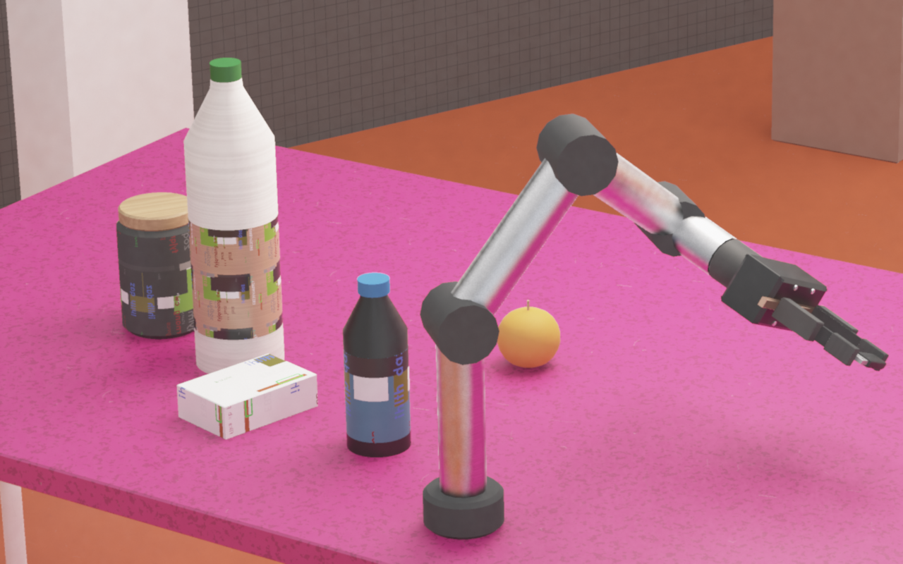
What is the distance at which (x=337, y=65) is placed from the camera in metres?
6.007

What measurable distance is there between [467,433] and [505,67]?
11.698 ft

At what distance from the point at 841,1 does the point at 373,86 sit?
0.925m

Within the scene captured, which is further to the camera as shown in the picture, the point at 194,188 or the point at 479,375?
the point at 194,188

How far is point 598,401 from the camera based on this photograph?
3012mm

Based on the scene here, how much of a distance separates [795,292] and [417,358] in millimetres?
444

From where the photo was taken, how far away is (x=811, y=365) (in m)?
3.083

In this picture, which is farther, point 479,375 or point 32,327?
point 32,327

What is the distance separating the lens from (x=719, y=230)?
290.9 cm

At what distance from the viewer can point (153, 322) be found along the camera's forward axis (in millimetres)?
3171

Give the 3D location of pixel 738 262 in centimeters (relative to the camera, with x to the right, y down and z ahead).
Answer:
(26.3, -1.8, 287.9)

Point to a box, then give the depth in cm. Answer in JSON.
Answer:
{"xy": [247, 396], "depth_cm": 295.6}

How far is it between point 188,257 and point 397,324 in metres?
0.366

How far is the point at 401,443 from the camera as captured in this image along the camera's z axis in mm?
2908

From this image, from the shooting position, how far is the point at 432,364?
10.190ft

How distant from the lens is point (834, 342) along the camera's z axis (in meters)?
2.800

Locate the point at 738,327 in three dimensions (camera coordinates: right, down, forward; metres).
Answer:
(0.292, 0.046, 3.179)
